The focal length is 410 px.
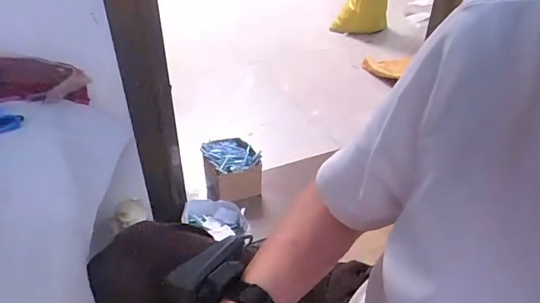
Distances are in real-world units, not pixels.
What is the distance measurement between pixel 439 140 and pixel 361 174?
88 mm

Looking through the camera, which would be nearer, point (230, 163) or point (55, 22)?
point (55, 22)

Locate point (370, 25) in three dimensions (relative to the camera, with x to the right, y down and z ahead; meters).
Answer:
(0.627, -0.785, 2.538)

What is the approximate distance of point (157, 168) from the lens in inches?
41.03

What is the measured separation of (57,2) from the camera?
0.728 meters

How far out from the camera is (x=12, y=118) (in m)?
0.651

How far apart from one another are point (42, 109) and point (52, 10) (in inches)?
7.31

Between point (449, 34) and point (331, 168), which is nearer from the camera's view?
point (449, 34)

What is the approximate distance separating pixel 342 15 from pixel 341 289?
80.33 inches

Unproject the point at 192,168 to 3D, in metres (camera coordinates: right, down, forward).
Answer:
(-0.464, 0.104, 2.421)

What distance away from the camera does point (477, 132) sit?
0.811 ft

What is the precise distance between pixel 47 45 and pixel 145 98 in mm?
256

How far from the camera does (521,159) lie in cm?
23.8

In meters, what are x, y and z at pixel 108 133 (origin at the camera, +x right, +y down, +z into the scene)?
(-0.312, -0.035, 0.786)

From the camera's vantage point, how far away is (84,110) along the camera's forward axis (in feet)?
2.489

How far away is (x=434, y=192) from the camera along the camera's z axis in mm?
261

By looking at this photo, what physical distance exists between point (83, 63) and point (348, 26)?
6.083 ft

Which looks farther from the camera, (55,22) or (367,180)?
(55,22)

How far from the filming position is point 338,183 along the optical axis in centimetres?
36.5

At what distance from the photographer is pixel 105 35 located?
828mm

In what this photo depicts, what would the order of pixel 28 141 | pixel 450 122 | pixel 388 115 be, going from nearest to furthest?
pixel 450 122
pixel 388 115
pixel 28 141

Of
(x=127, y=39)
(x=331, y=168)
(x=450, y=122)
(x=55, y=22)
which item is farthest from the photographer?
(x=127, y=39)

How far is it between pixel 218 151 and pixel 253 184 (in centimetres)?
14.4
